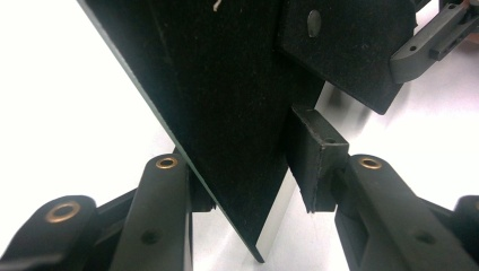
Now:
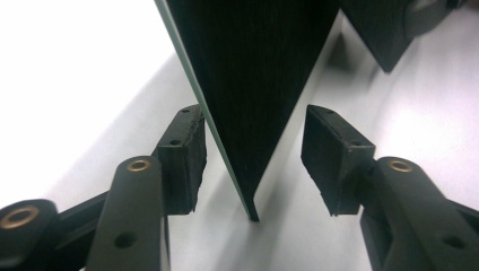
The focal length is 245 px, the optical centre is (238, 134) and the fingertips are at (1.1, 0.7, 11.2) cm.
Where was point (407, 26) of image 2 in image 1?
[394, 73]
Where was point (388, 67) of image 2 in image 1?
[379, 108]
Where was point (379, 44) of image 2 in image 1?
[364, 89]
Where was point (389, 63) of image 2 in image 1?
[380, 105]
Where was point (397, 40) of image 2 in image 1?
[386, 84]
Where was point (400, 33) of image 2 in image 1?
[389, 79]
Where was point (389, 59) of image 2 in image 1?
[380, 101]
